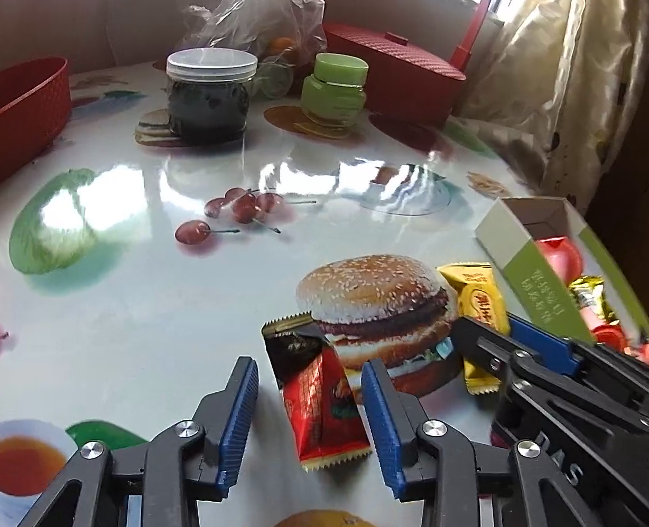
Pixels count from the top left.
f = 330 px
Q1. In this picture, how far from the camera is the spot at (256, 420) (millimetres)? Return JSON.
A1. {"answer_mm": 112}

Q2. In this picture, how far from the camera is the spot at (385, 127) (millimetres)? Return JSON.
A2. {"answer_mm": 318}

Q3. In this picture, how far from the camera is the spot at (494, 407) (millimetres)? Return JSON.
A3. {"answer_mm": 141}

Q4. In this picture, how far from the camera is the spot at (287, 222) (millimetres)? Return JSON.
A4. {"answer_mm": 185}

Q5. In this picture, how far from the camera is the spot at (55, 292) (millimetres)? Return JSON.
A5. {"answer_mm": 117}

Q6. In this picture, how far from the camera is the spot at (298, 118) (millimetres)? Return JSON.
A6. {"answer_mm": 281}

